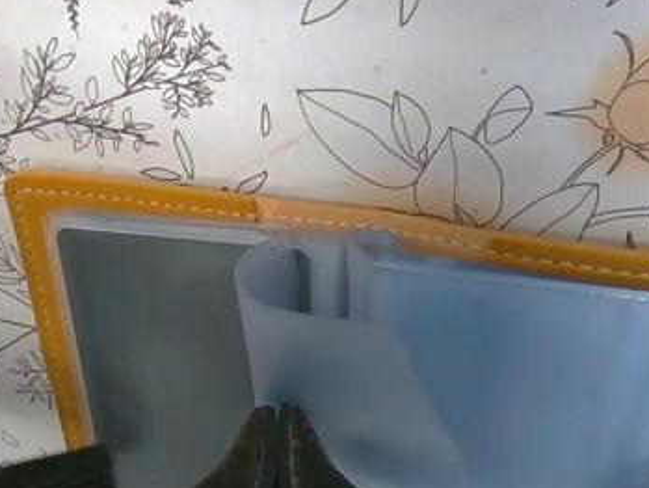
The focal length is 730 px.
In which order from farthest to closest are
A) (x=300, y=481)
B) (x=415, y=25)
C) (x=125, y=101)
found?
(x=125, y=101) > (x=415, y=25) > (x=300, y=481)

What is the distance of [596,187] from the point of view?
123 mm

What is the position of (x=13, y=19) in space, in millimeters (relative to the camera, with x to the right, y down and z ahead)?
(-61, -44, 144)

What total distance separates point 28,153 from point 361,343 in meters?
0.08

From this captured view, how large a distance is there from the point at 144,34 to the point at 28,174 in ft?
0.14

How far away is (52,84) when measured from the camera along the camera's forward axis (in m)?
0.15

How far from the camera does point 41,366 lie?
0.596ft

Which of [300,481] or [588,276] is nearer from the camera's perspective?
[300,481]

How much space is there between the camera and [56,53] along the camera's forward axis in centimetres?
14.4

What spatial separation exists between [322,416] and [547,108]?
71mm

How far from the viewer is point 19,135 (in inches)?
6.09

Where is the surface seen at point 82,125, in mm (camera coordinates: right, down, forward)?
(-49, -24, 149)

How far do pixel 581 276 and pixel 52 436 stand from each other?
0.469 feet

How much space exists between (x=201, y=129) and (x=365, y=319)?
0.157ft

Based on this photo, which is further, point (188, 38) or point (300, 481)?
point (188, 38)

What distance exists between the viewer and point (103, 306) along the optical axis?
165 millimetres

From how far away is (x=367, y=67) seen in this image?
127 millimetres

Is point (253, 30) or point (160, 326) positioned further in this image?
point (160, 326)

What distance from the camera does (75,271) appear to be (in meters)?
0.16

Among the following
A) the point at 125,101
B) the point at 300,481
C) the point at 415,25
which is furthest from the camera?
the point at 125,101

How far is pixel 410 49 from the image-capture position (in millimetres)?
124

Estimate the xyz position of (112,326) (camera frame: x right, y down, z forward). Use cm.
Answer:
(-4.9, 1.9, 16.7)

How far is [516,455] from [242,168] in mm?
78
